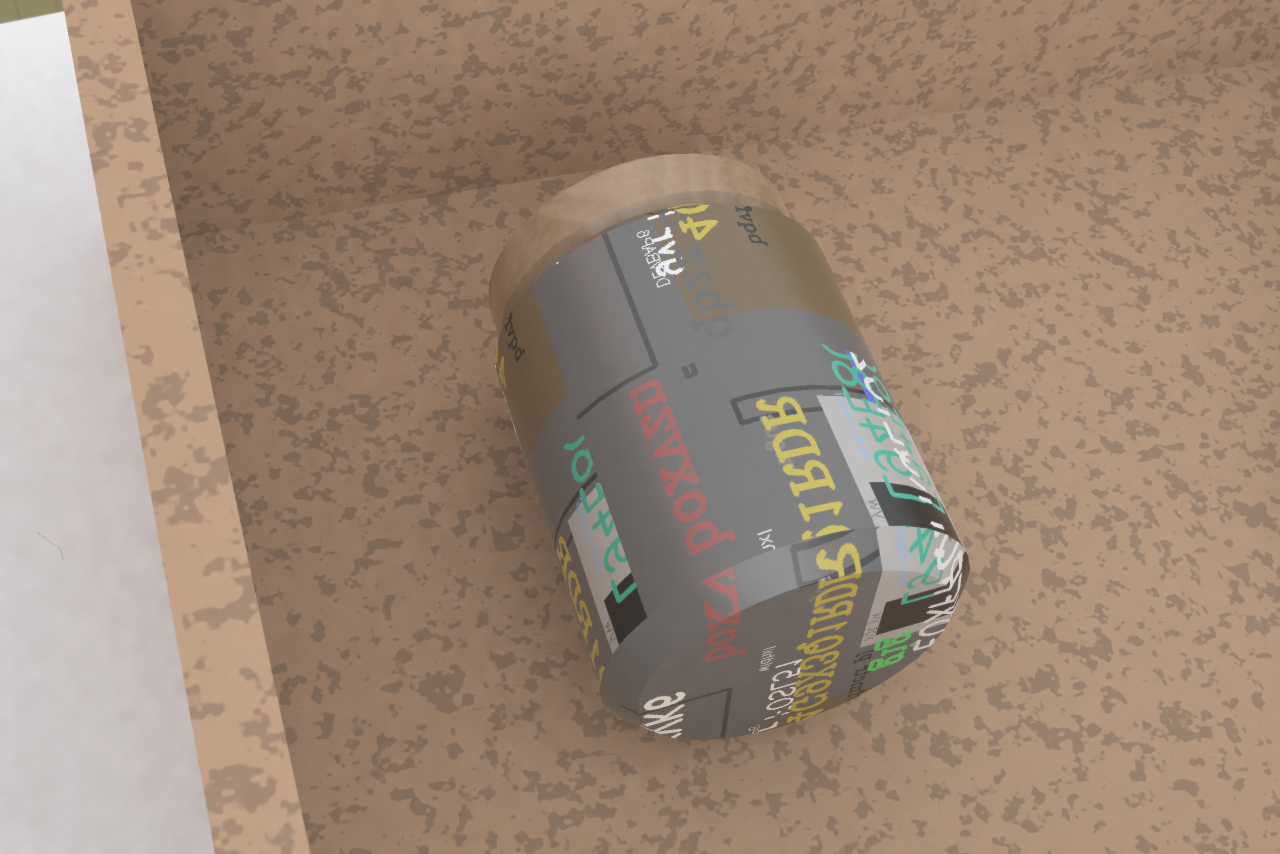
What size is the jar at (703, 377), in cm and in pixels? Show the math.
Real span ≈ 12.5 cm
Opposite edges: (633, 160), (813, 715)
Apparent span = √((813 - 633)² + (715 - 160)²) = 583 px
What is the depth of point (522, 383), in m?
0.349
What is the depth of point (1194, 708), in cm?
37.8
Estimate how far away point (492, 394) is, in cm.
40.8
